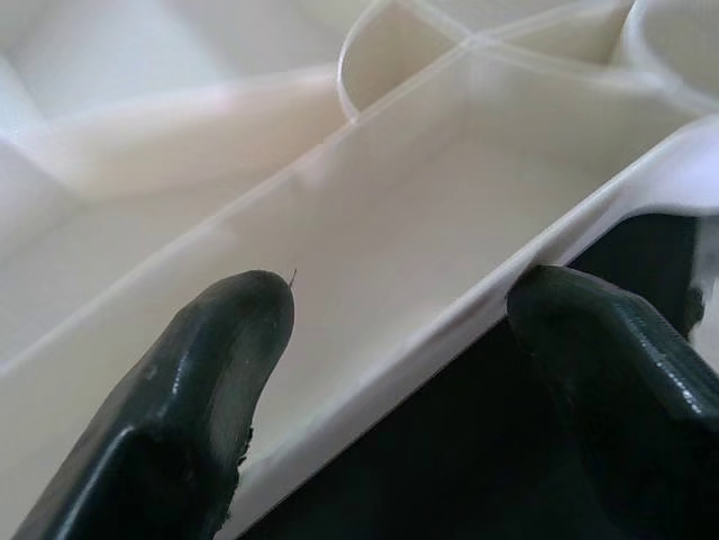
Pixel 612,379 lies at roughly 7 centimetres from the camera.
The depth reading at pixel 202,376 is 6 centimetres.
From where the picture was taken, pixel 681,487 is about 6 centimetres away.
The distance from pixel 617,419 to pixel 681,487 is 1 centimetre.
